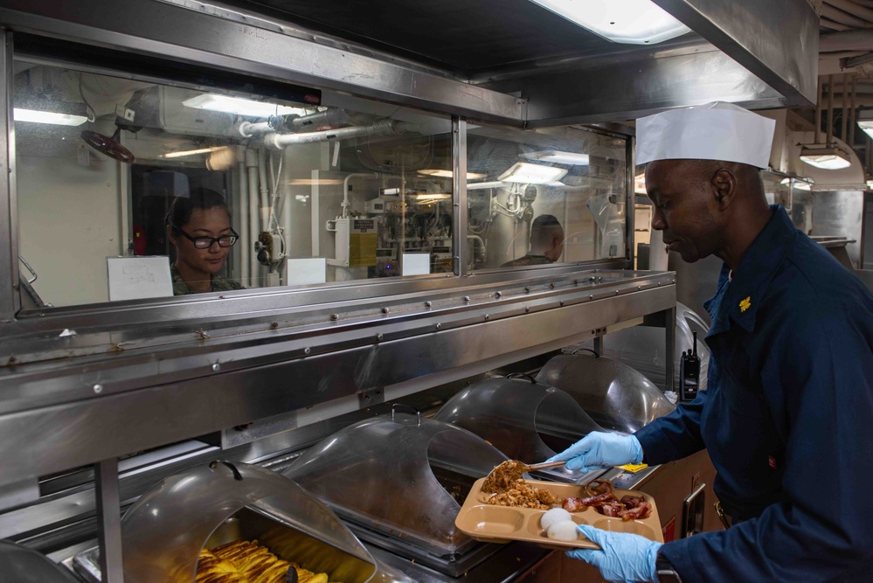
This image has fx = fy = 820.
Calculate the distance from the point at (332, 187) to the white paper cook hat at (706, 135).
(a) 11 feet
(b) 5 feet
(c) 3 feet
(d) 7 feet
c
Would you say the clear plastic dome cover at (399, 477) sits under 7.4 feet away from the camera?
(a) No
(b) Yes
b
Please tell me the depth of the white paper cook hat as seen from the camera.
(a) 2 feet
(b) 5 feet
b
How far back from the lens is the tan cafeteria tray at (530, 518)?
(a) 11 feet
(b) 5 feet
b
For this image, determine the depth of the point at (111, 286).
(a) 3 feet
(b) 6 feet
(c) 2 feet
b
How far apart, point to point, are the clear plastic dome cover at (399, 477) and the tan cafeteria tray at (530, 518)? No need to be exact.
1 foot
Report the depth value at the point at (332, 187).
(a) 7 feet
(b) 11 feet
a
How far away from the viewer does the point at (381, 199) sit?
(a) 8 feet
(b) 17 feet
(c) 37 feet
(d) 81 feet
a
